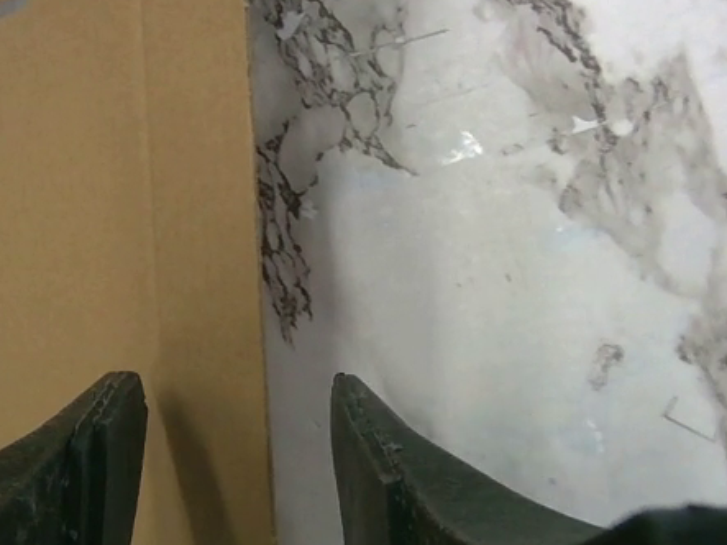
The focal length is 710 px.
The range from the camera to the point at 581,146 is 19.4 centimeters.
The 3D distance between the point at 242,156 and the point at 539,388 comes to 9.8 centimeters.
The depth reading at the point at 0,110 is 18.1 centimeters.
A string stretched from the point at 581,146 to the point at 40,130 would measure 14.0 centimeters.
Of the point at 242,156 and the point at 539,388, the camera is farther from the point at 539,388.
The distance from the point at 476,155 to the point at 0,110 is 12.9 centimeters.
